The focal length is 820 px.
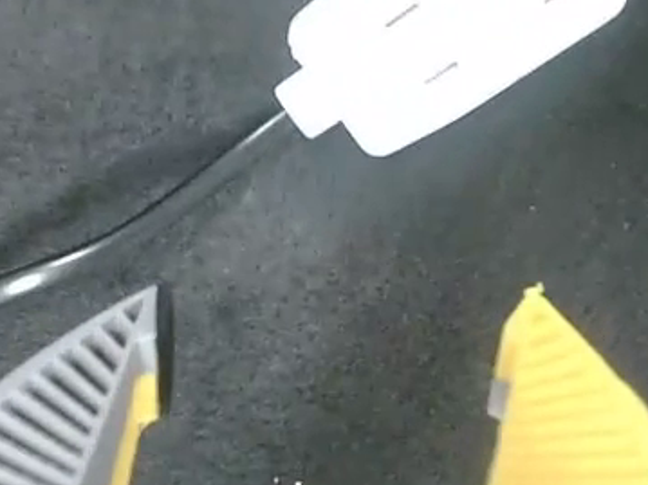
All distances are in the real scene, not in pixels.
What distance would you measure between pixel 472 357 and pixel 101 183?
93 mm

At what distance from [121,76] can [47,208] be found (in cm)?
3.4

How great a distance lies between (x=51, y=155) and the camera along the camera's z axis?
0.161 meters

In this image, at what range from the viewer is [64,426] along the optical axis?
9.5cm

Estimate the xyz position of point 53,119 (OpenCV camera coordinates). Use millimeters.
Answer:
(-54, -24, 157)

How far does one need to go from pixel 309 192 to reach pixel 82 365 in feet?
0.251

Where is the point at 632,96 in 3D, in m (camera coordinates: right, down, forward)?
(0.059, -0.029, 0.169)

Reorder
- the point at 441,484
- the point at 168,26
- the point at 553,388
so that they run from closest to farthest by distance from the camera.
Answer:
the point at 553,388, the point at 168,26, the point at 441,484

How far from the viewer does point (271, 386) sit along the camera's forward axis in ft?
0.640

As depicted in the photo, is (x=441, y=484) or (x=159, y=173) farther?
(x=441, y=484)

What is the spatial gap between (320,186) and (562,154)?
0.049 meters

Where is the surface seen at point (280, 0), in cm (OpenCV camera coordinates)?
(-0.8, -4.5, 15.0)

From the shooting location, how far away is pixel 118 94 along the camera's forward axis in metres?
0.156

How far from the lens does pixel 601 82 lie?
0.166 meters

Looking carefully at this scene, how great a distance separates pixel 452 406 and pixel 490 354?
0.017 m

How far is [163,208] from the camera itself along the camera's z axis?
16.8cm

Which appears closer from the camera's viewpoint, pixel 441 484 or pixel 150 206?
pixel 150 206

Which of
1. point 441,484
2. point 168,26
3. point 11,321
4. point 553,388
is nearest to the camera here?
point 553,388

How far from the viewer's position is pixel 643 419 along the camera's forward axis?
0.349 feet

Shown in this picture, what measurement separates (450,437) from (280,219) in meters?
0.073

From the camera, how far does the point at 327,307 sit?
0.186 metres

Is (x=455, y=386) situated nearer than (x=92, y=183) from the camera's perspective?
No

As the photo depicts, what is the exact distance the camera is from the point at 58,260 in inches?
6.71
